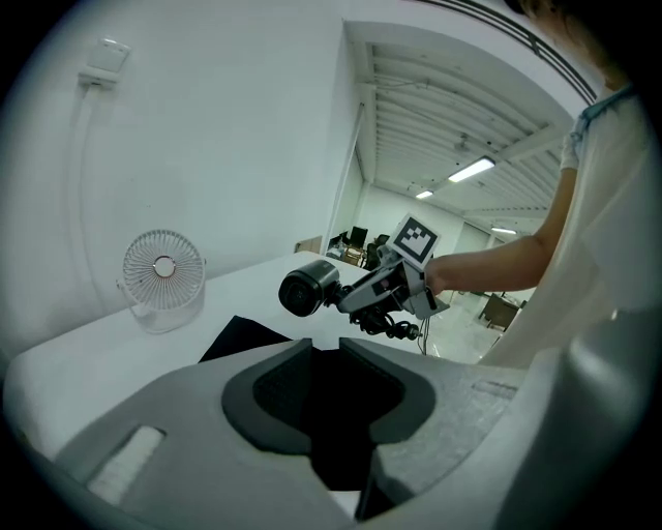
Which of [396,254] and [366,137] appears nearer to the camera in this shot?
[396,254]

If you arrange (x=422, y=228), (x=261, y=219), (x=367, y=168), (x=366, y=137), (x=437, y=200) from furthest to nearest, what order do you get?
(x=437, y=200) → (x=367, y=168) → (x=366, y=137) → (x=261, y=219) → (x=422, y=228)

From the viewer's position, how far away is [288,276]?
21.8 centimetres

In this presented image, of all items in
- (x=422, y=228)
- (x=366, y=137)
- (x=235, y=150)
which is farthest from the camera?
(x=366, y=137)

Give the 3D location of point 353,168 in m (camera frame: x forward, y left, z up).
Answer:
(2.873, -0.525, 1.916)

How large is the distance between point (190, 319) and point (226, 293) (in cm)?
12.2

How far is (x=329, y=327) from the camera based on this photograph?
35.8 cm

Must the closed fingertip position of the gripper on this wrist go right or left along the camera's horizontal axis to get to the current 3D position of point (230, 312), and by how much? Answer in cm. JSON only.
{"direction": "left", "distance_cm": 23.1}

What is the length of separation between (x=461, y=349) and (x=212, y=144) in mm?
3368

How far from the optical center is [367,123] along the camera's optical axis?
1869 millimetres

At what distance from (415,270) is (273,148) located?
717 mm

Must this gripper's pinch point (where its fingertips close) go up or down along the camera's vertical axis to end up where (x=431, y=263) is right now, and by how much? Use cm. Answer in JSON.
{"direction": "up", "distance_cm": 5.2}

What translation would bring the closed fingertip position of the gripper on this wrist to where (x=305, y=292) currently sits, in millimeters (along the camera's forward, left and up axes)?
(103, 38, 12)

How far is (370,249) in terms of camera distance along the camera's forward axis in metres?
2.37

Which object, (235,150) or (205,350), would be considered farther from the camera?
(235,150)

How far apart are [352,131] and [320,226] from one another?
1.24 m

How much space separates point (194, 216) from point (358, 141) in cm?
296.0

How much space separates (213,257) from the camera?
1.553ft

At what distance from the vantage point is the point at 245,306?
0.35 meters

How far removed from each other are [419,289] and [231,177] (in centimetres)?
60.5

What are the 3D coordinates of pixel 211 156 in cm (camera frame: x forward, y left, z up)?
(33.9, 33.6, 30.7)

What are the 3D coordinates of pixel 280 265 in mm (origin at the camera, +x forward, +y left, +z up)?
(623, 190, -13)

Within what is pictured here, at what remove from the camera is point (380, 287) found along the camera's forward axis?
8.69 inches

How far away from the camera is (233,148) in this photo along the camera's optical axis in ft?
1.29

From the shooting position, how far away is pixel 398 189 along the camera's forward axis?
14.730 ft

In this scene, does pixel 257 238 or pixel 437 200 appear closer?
pixel 257 238

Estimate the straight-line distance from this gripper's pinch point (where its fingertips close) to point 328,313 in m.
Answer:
0.31
